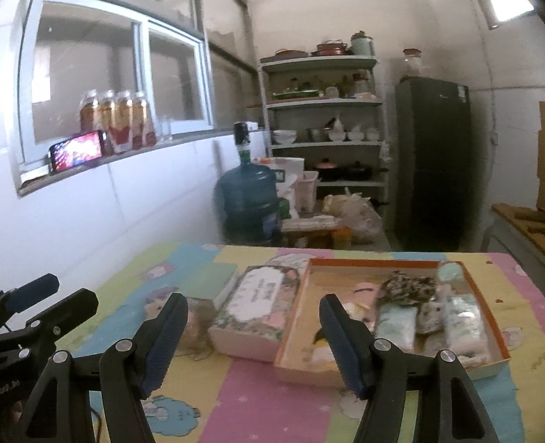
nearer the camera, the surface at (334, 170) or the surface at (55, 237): The surface at (55, 237)
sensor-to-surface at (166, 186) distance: 71.7cm
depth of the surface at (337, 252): 49.0cm
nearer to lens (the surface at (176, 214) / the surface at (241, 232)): The surface at (176, 214)
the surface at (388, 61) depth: 165.7cm
